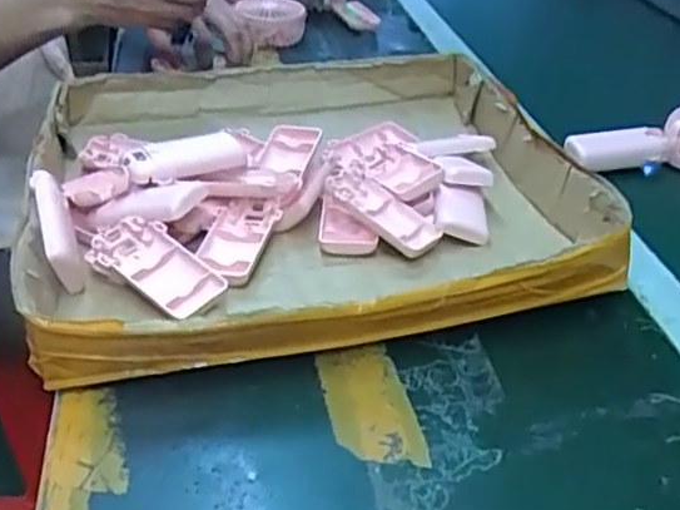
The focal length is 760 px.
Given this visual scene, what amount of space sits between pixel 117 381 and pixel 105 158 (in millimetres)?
290

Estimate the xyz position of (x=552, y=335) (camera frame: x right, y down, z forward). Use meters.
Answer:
(0.150, 0.056, 0.534)

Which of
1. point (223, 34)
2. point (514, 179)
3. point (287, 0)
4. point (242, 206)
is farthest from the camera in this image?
point (287, 0)

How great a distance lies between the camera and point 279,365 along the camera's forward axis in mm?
482

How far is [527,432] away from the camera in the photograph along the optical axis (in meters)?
0.446

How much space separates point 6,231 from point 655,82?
3.585ft

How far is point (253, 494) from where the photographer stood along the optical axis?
1.328 ft

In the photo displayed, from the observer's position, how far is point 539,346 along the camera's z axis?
1.715 ft

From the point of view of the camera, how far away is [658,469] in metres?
0.425

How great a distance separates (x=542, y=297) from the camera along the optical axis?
511 millimetres

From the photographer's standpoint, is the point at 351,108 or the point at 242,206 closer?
the point at 242,206

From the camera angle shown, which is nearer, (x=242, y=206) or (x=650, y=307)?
(x=650, y=307)

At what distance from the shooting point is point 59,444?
1.401 ft

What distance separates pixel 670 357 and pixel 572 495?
0.488ft

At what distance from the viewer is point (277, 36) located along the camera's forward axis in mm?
1008

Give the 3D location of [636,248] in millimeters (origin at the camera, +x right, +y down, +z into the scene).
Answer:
(240, -5, 613)

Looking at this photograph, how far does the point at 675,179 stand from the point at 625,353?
12.25 inches

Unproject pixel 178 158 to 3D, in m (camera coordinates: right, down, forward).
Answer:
(-0.125, -0.075, 0.599)

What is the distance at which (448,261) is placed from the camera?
0.589 meters

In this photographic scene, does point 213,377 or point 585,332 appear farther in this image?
point 585,332

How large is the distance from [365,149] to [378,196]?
4.17 inches

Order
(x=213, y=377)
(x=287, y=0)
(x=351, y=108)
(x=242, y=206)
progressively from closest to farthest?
(x=213, y=377), (x=242, y=206), (x=351, y=108), (x=287, y=0)

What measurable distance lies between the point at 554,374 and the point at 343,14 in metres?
0.761
